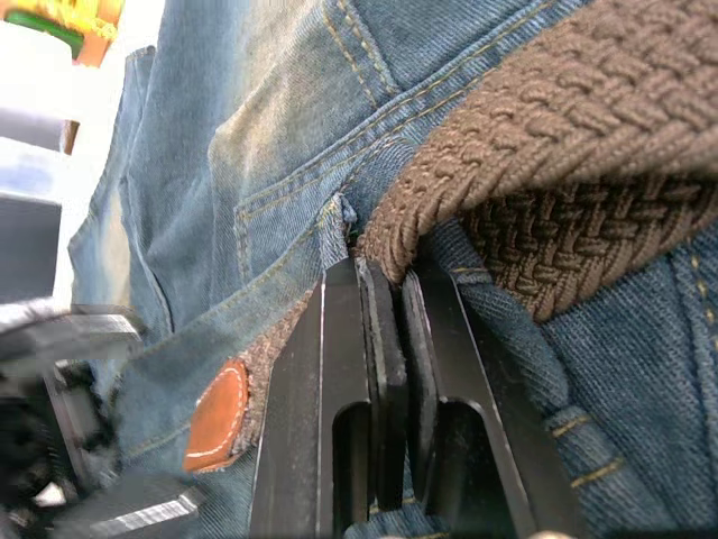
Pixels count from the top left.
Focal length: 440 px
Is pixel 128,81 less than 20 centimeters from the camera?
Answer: nope
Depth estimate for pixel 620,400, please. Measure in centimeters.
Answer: 7.5 centimeters
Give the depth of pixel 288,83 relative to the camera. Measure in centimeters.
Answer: 15.0 centimeters
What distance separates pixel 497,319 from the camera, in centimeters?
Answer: 8.3 centimeters
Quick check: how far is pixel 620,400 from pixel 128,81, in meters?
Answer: 0.391 meters
